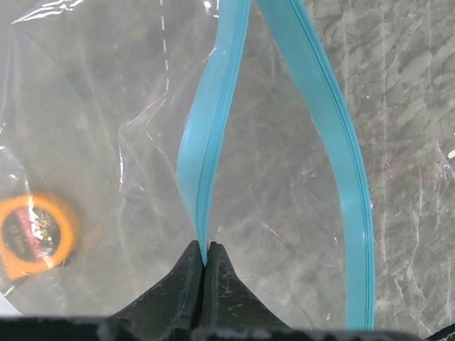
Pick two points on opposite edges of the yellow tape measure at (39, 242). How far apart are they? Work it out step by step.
True span ≈ 5.6 cm
Opposite edges: (23, 196), (48, 268)
Span in the image = √((48 − 23)² + (268 − 196)²) = 76 px
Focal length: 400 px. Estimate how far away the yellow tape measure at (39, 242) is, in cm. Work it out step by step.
Depth = focal length × true span ÷ span in the image = 400 × 5.6 ÷ 76 = 29.5 cm
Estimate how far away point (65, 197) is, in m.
0.29
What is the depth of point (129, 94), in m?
0.28
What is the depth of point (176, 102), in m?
0.28
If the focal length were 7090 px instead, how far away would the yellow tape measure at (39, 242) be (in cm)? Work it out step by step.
Depth = focal length × true span ÷ span in the image = 7090 × 5.6 ÷ 76 = 522.4 cm
